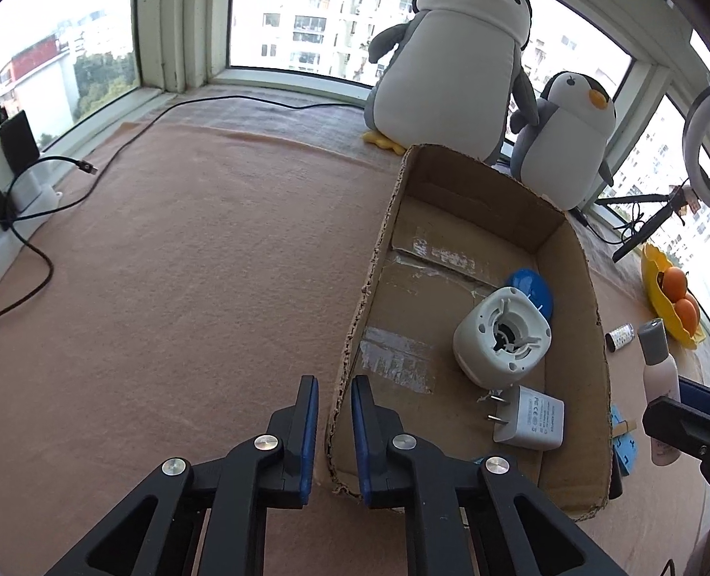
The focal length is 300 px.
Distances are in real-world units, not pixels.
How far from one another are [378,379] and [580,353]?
15.3 cm

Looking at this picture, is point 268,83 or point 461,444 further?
point 268,83

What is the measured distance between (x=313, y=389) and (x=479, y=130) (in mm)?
336

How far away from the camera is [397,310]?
201 millimetres

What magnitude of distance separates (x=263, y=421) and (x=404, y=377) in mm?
86

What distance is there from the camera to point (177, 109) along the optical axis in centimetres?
33.1

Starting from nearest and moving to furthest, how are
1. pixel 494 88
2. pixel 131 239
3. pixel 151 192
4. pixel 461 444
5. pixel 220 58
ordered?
pixel 461 444
pixel 131 239
pixel 151 192
pixel 494 88
pixel 220 58

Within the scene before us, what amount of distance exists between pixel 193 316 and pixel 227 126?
0.27 metres

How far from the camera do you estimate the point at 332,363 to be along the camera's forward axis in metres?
0.18

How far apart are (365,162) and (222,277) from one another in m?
0.20

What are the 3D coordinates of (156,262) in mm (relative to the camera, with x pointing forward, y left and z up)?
(187, 145, 21)

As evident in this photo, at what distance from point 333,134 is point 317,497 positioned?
1.200 feet

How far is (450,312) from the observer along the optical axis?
0.21 m

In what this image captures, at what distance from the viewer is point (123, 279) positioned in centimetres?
17.3

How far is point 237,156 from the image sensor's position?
0.903ft

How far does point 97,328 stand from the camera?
0.486ft

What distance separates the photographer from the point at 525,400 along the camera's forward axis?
153 mm

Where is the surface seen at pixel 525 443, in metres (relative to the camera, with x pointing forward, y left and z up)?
(0.146, -0.107, -0.093)

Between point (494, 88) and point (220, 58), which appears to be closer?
point (494, 88)

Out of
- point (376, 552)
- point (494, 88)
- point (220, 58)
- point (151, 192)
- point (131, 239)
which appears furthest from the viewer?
point (220, 58)

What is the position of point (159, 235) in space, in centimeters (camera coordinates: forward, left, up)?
(20.1, 15.3, 4.4)

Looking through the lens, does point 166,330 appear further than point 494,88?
No

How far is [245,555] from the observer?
0.124 feet
